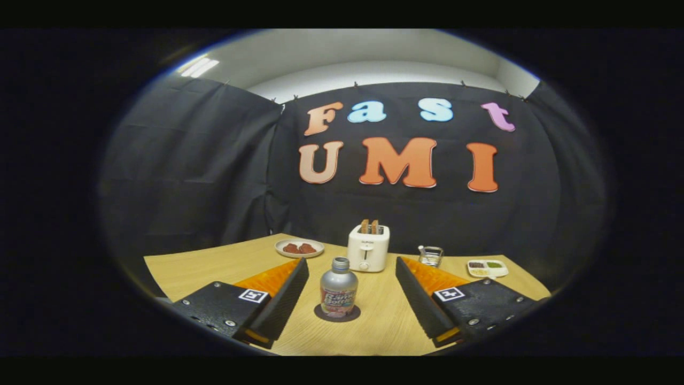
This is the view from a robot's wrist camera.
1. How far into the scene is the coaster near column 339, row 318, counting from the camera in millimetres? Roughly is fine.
279
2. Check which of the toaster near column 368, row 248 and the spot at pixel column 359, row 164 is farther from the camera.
spot at pixel column 359, row 164
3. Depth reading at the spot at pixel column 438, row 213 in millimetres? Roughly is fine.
716
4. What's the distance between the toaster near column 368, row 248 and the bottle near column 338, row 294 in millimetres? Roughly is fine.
260
